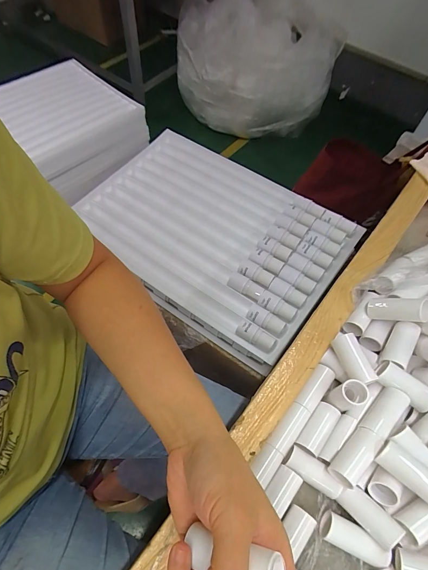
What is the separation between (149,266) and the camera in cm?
50.7

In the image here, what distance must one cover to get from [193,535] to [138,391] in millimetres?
113

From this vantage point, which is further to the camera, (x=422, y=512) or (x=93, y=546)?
(x=93, y=546)

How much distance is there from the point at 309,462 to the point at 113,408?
254 mm

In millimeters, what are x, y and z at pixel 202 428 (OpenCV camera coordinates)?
(-8, 104, 205)

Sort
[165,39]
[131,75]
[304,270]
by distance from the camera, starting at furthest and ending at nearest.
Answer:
[165,39] → [131,75] → [304,270]

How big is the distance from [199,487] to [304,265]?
398 millimetres

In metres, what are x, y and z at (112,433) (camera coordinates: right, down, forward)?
(-0.138, 0.203, 0.373)

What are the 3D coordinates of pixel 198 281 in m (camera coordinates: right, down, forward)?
(-0.028, -0.001, 0.496)

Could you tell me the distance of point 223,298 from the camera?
1.581 feet

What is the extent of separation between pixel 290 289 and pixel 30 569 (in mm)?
476

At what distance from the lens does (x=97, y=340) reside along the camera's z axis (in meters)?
0.282

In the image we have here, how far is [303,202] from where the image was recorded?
580 mm

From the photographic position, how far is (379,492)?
0.231 m

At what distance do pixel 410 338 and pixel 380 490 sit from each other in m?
0.134

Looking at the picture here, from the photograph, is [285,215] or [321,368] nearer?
[321,368]

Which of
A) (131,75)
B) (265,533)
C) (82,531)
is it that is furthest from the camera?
(131,75)

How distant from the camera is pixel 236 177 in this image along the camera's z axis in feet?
2.068

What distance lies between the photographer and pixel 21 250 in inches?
8.88

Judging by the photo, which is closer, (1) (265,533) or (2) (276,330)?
(1) (265,533)

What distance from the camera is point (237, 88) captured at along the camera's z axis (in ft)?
4.415

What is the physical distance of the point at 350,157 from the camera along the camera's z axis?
2.540ft

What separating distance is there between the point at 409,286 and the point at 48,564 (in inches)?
18.69
